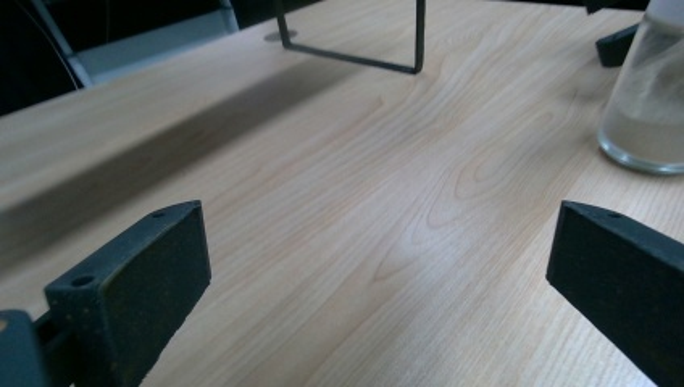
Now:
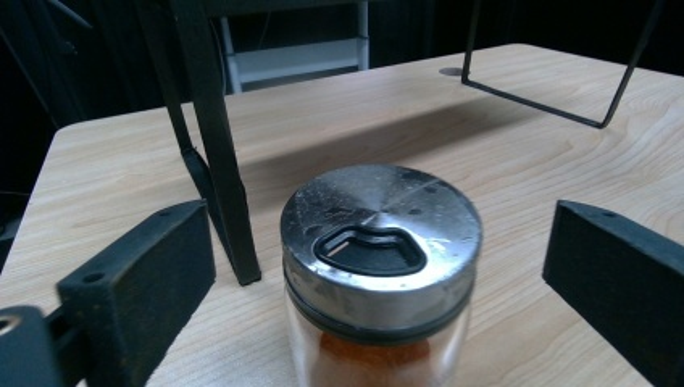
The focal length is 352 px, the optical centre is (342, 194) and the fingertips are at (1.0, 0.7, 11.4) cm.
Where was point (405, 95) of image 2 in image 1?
[217, 77]
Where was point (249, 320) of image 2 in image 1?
out of view
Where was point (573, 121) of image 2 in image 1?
[390, 71]
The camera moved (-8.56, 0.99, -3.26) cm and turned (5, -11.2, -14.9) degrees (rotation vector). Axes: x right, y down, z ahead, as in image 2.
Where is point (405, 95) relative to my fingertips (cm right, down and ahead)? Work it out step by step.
Match in image 1: (217, 77)
Lens distortion: small
With the camera's turn undone = (217, 77) rotated by (-5, 11.2, 14.9) degrees = (320, 96)
Disparity in x = 320 - 405 = -85 px
Pixels from centre = 320 - 342 = -22 px
Depth = (focal length · move right - pixels from centre · move ahead) / disparity = (352 · (-8.56) - (-22) · (-3.26)) / (-85) = (-3013.12 - 71.72) / (-85) = -3084.84 / (-85) = 36.3 cm
Right of the camera = (x - centre x) · depth / focal length = (405 - 342) · 36.3 / 352 = 6.5 cm
Down from the camera = (y - centre y) · depth / focal length = (95 - 194) · 36.3 / 352 = -10.2 cm
From the fingertips = (right, down, depth) - fingertips = (6.5, -10.2, 36.3) - (1.0, 0.7, 11.4) = (5.5, -10.9, 24.9) cm
Is that point where the fingertips would close? no
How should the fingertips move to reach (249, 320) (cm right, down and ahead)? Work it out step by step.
Match in image 1: out of view, so can't triangulate
Estimated depth ≈ 15.3 cm
Right of the camera = (x - centre x) · depth / focal length = (249 - 342) · 15.3 / 352 = -4.0 cm
Down from the camera = (y - centre y) · depth / focal length = (320 - 194) · 15.3 / 352 = 5.5 cm
From the fingertips = (right, down, depth) - fingertips = (-4.0, 5.5, 15.3) - (1.0, 0.7, 11.4) = (-5.0, 4.8, 3.9) cm
Is that point where the fingertips would close? no
